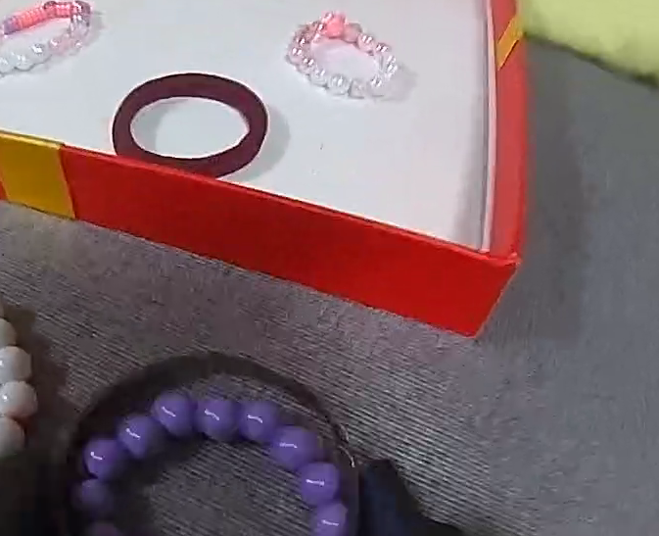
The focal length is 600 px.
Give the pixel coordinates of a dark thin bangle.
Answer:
(192, 371)

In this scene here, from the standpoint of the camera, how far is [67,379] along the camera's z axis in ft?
0.41

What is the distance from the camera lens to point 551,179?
22.0 cm

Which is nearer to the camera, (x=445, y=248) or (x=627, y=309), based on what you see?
(x=445, y=248)

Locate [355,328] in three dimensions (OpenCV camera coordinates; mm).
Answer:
(7, 15, 153)

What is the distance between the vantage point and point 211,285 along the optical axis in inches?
6.01

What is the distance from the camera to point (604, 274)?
19.1cm

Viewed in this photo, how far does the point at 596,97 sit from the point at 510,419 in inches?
8.27

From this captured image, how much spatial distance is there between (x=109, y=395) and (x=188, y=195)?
0.168 ft

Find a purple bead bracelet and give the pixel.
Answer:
(220, 517)

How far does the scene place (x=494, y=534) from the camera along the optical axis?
0.12m

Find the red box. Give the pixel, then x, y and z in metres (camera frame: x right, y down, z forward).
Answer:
(290, 225), at (-0.009, -0.010, 0.142)

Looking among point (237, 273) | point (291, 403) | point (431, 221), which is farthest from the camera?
point (431, 221)

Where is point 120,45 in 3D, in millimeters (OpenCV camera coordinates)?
(-79, -90, 217)

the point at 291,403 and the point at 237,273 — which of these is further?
the point at 237,273

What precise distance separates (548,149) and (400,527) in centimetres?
18.3

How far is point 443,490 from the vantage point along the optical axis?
129mm

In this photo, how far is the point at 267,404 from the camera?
5.02 inches

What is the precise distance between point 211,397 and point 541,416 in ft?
0.28

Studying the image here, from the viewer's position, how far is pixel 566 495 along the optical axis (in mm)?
135
